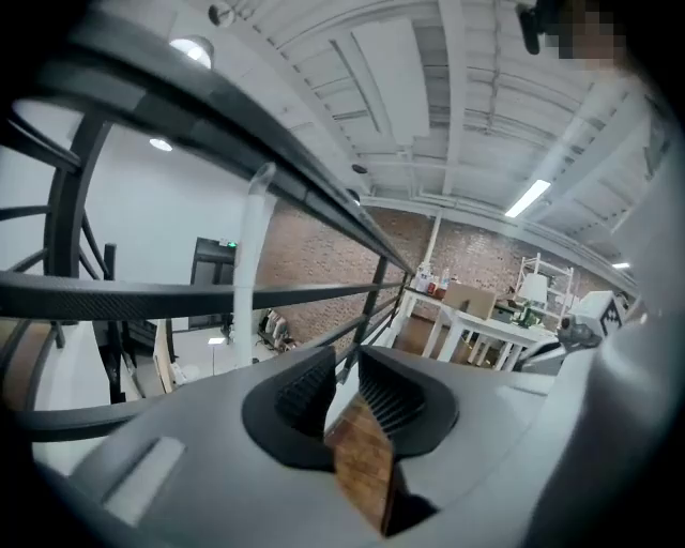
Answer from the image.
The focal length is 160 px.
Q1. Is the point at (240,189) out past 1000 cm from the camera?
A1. No.

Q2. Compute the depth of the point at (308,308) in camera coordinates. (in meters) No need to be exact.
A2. Approximately 4.78 m.

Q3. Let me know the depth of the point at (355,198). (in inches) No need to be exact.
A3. Approximately 114 in.

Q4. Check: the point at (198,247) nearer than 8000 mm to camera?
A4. Yes.

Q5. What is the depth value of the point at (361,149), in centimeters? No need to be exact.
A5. Approximately 280 cm.

